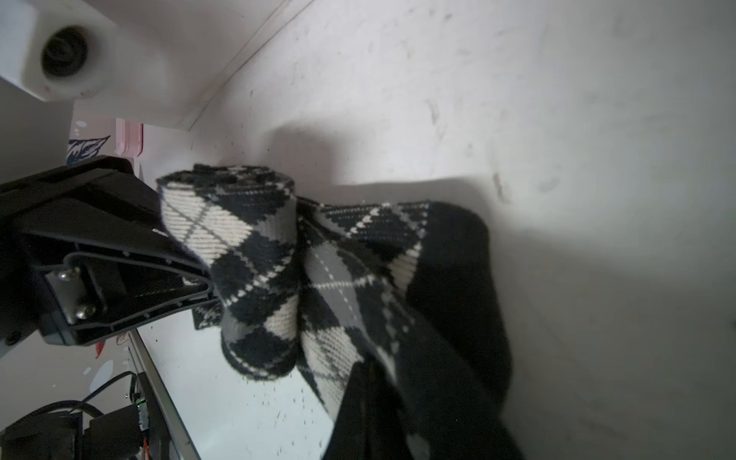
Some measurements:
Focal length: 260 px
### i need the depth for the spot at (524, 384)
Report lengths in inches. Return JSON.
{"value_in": 2.7}

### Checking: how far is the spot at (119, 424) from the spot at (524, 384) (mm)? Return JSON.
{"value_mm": 530}

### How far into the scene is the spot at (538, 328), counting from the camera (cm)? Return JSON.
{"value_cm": 6.6}

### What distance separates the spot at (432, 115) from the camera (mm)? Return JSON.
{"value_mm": 81}

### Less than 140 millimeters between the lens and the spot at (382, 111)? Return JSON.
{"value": true}

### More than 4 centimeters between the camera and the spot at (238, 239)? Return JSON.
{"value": true}

